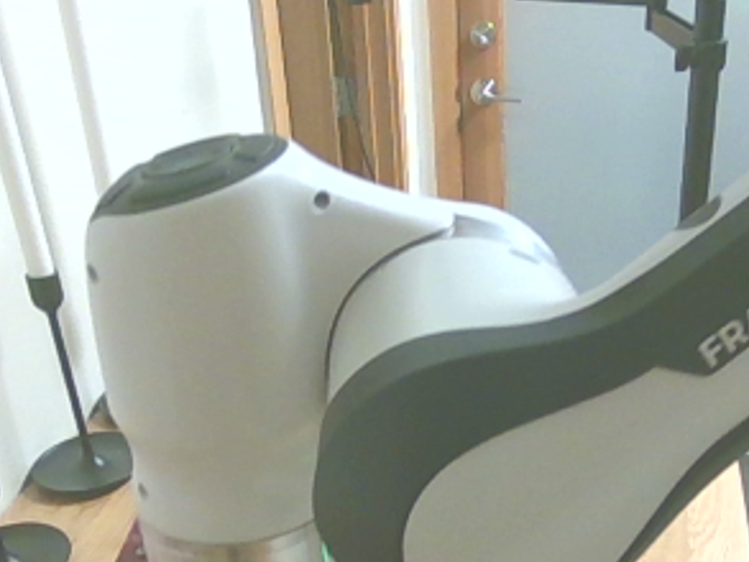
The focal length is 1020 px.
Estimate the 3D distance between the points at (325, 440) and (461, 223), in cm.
9.3
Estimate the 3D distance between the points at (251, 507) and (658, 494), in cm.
15.2
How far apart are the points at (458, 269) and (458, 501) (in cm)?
9.2
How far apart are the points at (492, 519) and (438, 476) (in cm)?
1.8
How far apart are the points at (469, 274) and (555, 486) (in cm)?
8.6
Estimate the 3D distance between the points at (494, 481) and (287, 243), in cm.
11.6
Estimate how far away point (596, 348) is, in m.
0.265
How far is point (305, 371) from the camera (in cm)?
35.2
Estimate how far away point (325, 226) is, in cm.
34.0
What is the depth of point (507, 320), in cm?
28.7
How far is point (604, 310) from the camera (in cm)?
27.1
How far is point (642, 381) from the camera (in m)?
0.267
